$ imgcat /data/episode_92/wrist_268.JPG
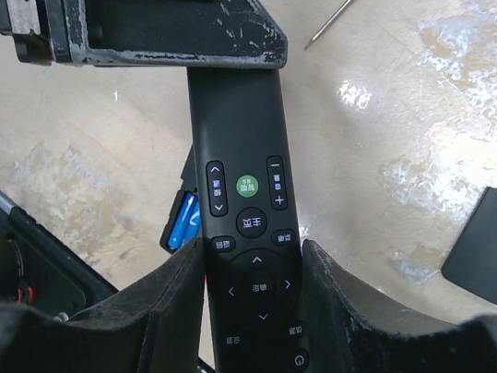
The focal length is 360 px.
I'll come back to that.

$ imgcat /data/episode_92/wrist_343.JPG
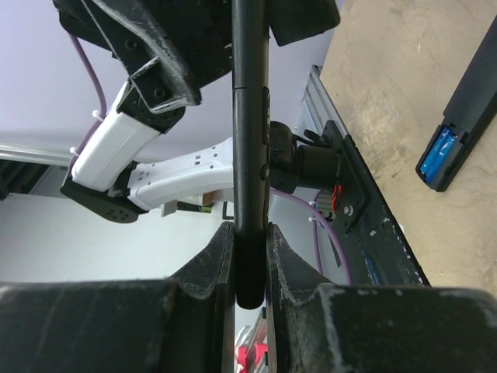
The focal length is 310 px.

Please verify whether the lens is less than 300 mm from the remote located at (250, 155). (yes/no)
yes
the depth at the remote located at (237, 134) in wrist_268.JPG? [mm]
about 141 mm
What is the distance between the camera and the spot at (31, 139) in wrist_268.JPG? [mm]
about 348 mm
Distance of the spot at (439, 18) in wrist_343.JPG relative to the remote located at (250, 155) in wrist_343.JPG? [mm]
about 285 mm
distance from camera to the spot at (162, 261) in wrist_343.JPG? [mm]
about 2506 mm
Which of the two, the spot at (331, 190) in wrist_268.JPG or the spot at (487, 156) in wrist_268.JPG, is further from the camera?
the spot at (331, 190) in wrist_268.JPG
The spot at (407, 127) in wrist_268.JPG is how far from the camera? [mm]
about 211 mm
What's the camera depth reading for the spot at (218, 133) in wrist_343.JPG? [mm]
about 733 mm
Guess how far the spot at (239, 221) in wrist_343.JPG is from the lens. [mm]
about 121 mm
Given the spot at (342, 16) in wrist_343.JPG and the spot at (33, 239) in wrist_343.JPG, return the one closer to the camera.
the spot at (342, 16) in wrist_343.JPG
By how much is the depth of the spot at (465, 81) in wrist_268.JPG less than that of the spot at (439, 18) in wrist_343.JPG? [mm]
84 mm
